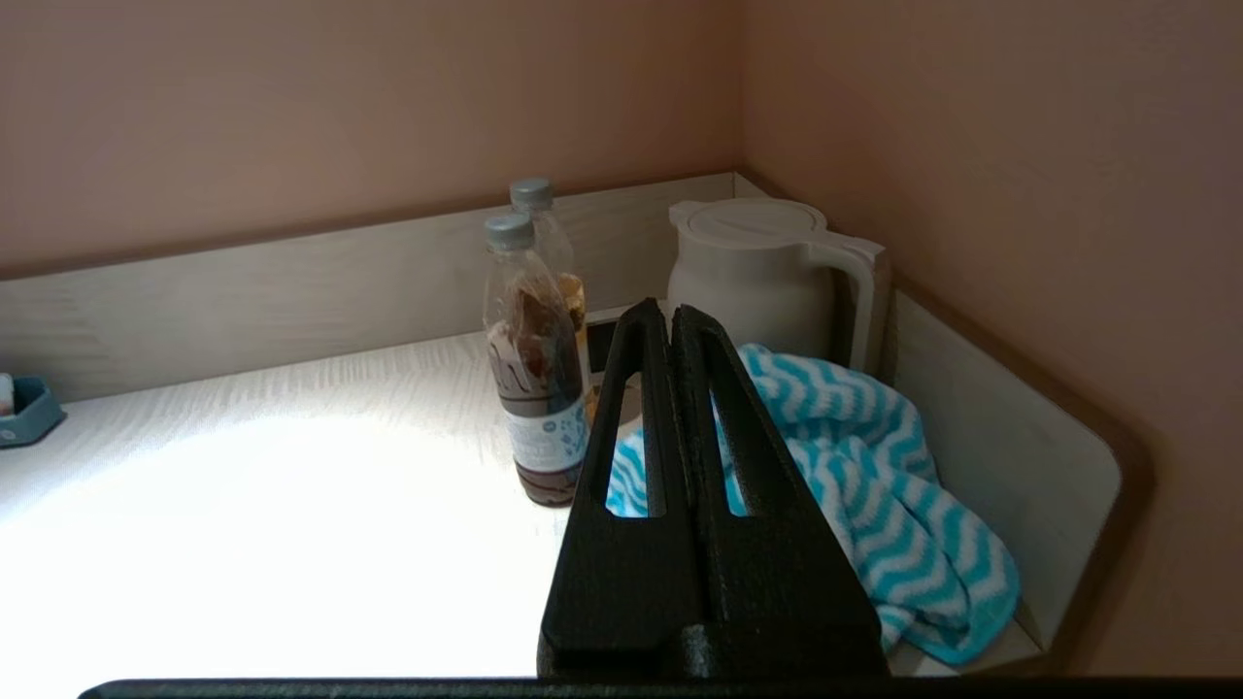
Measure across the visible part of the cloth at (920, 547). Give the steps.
Physical span ≈ 19.1 cm
Opposite edges: (828, 362), (974, 656)
Span in the image = √((974 - 828)² + (656 - 362)²) = 328 px
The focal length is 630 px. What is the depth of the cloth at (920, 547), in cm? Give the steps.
Distance = focal length · physical span / span in the image = 630 · 19.1 / 328 = 36.7 cm
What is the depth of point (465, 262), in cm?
72.5
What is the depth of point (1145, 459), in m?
0.299
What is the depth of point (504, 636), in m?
0.414
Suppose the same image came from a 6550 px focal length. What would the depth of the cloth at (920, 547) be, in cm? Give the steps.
Distance = focal length · physical span / span in the image = 6550 · 19.1 / 328 = 381.4 cm
